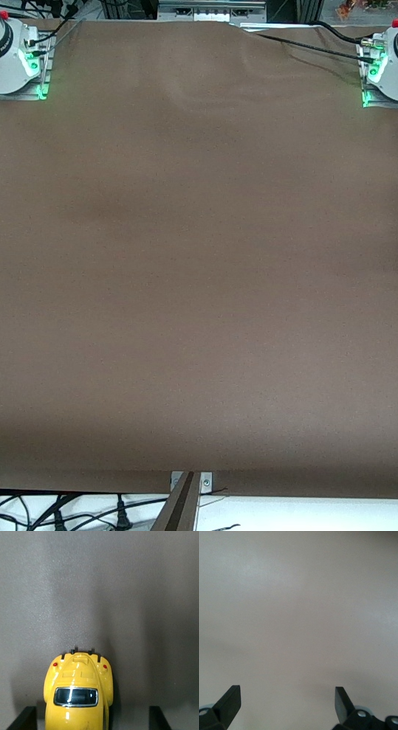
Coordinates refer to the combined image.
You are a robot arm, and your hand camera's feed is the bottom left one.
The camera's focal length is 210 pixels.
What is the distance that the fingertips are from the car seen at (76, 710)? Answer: 5.2 cm
